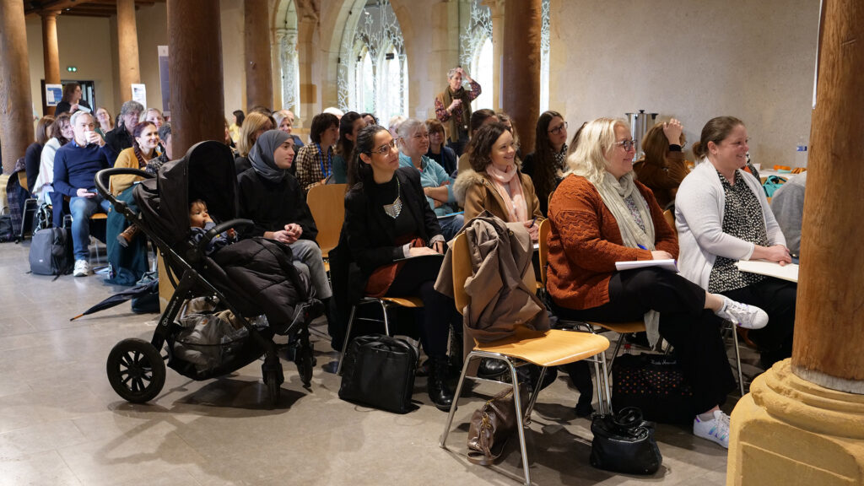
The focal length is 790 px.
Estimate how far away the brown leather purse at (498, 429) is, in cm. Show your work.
Edge pixels: (521, 383), (486, 465)
True size ≈ 35.3 cm
Size in the image = √((521 − 486)² + (465 − 383)²) = 89 px
Distance from the camera = focal length × true size ÷ size in the image = 790 × 35.3 ÷ 89 = 313.3 cm
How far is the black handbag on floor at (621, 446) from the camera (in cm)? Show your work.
Edge pixels: (589, 457), (662, 457)
True size ≈ 27.4 cm
Size in the image = 662 − 589 = 73 px
Distance from the camera = focal length × true size ÷ size in the image = 790 × 27.4 ÷ 73 = 296.5 cm
